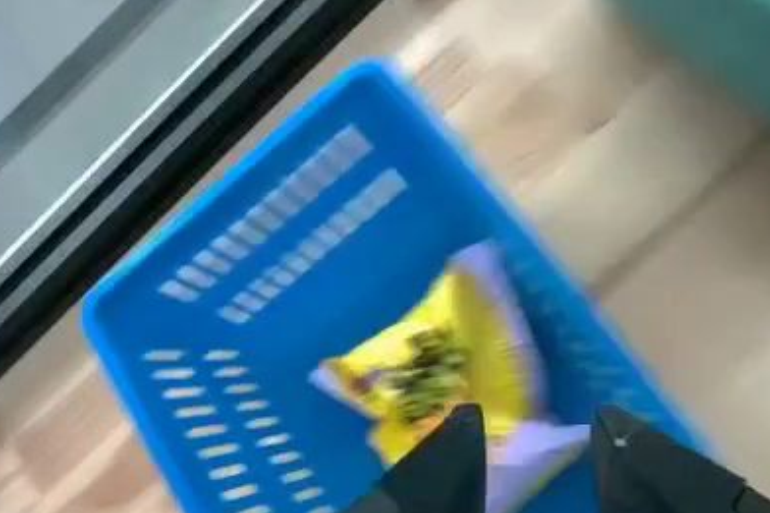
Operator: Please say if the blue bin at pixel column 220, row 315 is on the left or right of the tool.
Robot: left
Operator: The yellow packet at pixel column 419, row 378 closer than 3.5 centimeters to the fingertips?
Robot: No
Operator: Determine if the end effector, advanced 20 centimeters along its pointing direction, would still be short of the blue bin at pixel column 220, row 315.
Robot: No
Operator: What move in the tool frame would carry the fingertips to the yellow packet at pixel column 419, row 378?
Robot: Left by 2.8 centimeters, down by 2.4 centimeters, forward by 7.2 centimeters
